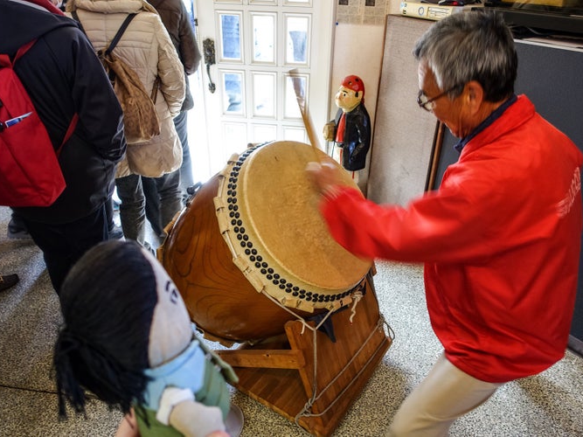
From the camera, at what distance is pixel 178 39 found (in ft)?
6.98

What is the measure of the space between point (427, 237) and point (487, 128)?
0.29 metres

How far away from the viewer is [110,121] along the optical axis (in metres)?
1.43

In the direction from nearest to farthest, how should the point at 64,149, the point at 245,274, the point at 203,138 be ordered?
the point at 245,274
the point at 64,149
the point at 203,138

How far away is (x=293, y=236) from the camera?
1186mm

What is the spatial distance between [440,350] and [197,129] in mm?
2248

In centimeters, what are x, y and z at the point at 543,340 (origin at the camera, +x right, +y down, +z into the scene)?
(58, 28, 99)

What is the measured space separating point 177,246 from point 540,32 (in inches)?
64.8

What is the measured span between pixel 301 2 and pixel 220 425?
247cm

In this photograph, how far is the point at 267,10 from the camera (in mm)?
2633

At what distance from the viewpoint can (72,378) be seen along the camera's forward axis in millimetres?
642

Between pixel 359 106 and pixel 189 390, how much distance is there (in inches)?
79.9

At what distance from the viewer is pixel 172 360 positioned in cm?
63

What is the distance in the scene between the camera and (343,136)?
2460 mm

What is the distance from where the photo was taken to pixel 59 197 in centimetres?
148

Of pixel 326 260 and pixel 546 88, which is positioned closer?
pixel 326 260

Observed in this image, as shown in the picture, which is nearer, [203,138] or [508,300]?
[508,300]

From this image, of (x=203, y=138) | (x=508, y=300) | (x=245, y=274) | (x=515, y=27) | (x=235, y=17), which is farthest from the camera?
(x=203, y=138)

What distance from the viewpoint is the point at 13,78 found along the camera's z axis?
1231 millimetres

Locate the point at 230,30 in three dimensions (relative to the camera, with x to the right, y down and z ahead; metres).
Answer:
(-0.38, -1.18, 2.74)

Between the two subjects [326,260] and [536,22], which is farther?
[536,22]

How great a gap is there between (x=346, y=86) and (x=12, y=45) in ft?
5.14

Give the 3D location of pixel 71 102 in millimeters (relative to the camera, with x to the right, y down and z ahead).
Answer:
(-682, -359, 1372)
